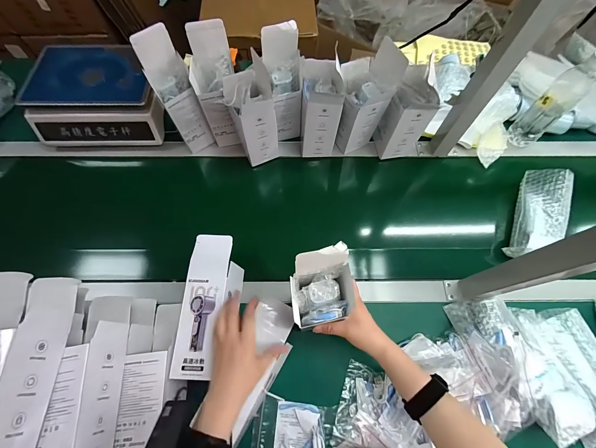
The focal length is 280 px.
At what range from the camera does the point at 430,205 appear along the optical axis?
1022mm

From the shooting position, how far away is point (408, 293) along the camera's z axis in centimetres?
61.9

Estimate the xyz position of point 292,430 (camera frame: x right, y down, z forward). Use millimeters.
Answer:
(-9, 346, 472)

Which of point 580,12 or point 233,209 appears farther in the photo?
point 580,12

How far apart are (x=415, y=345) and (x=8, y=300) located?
2.090 ft

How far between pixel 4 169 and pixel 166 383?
747 mm

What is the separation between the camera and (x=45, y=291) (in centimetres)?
39.1

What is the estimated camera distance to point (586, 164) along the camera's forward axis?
2.879 ft

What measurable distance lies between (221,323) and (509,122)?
810mm

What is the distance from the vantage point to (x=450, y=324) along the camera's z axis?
0.534 m

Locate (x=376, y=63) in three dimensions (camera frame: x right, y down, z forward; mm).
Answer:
(146, -297, 522)

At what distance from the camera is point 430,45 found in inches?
29.79

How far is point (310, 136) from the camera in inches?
24.31

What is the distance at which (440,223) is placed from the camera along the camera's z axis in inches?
40.09

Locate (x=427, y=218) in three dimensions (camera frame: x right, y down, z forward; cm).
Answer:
(48.3, -1.9, 104.9)

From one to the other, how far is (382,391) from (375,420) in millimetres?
45

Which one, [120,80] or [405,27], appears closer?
[120,80]

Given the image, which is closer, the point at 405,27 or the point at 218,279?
the point at 218,279

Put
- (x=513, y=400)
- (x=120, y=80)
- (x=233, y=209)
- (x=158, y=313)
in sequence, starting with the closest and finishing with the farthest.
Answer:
(x=513, y=400)
(x=158, y=313)
(x=120, y=80)
(x=233, y=209)

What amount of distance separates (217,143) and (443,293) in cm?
60.3

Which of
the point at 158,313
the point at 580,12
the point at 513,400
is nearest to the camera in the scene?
the point at 513,400

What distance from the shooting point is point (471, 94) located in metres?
0.533

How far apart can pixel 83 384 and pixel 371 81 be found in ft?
2.209
